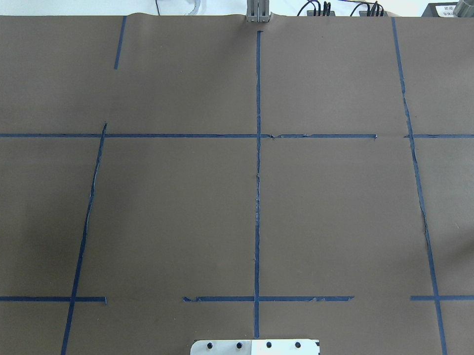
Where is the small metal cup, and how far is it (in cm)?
(464, 9), 107.4 cm
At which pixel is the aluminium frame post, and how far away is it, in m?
(257, 11), 0.990 m
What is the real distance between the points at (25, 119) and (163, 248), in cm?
51.9
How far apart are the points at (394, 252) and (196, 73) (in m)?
0.70
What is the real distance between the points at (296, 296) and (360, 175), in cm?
33.4
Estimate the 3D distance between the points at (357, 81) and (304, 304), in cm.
61.6
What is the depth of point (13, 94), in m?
0.93
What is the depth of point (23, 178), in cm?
85.2
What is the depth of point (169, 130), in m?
0.90
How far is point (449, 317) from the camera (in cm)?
74.6
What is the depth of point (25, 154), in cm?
87.1
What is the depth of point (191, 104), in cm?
93.1
